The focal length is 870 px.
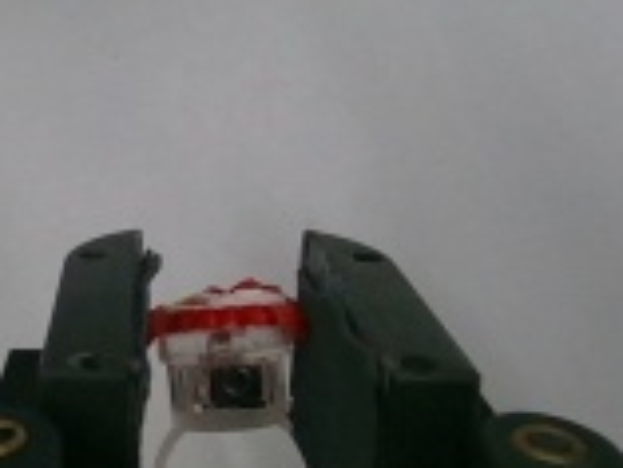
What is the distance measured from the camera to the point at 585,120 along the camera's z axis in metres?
0.179

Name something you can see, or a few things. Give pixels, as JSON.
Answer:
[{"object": "small toy ring", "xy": [228, 358]}]

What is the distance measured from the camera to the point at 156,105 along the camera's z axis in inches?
6.98

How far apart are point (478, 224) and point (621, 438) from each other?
0.142ft

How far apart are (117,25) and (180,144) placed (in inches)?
1.32

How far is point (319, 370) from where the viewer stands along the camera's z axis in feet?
0.287

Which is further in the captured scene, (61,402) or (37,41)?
(37,41)

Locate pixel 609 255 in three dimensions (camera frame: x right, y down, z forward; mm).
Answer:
(52, 4, 168)

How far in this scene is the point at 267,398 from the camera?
0.299 feet

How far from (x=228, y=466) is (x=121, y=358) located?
8.2 centimetres

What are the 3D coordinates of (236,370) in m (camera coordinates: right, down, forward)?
(-0.008, 0.014, 0.090)

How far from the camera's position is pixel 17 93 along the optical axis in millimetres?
177

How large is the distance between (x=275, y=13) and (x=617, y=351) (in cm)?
9.3

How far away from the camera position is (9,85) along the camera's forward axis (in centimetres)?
17.8

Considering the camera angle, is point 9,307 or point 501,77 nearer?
point 9,307

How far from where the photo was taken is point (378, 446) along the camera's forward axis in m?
0.074

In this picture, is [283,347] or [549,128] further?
[549,128]

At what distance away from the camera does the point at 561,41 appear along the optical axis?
0.186m
